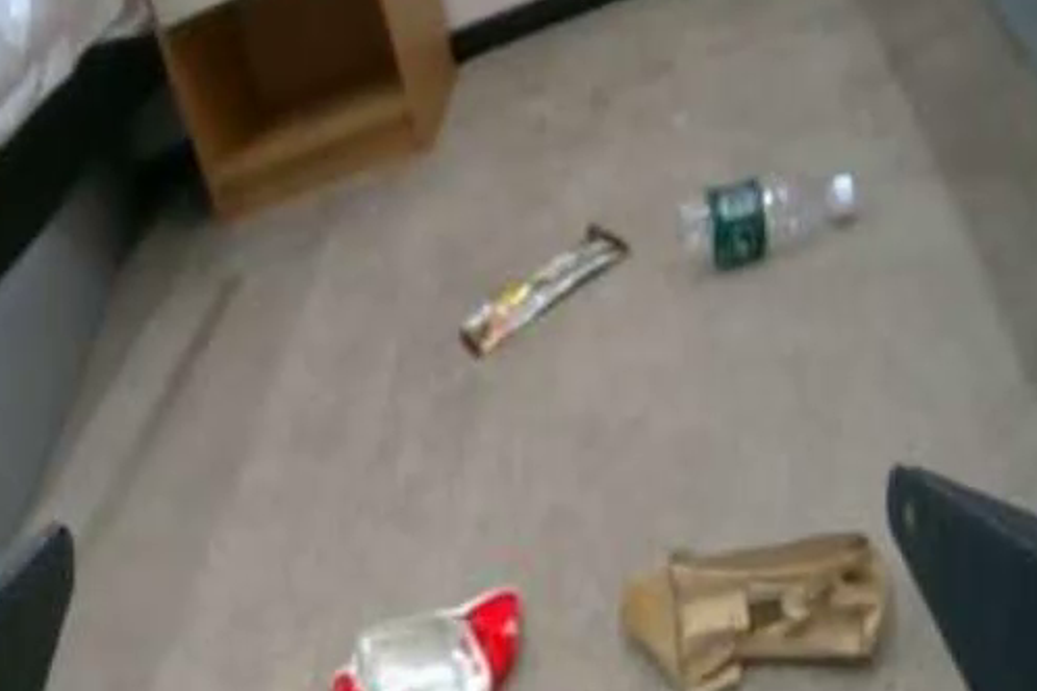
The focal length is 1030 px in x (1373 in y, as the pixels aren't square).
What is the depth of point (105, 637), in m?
1.046
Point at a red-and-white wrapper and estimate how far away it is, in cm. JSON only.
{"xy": [427, 671], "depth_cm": 78.8}
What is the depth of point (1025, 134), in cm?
104.9
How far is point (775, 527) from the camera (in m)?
0.798
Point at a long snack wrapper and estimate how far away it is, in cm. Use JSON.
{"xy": [542, 288], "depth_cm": 120.0}
